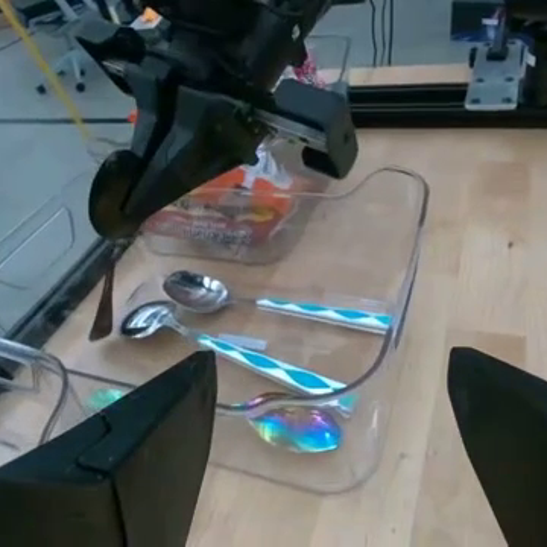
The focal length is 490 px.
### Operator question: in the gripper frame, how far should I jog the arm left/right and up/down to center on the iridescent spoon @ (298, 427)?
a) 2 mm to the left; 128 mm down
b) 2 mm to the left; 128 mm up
a)

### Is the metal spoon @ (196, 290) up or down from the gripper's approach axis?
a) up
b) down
b)

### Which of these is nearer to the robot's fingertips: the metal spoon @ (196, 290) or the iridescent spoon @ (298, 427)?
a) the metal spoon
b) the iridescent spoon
b)

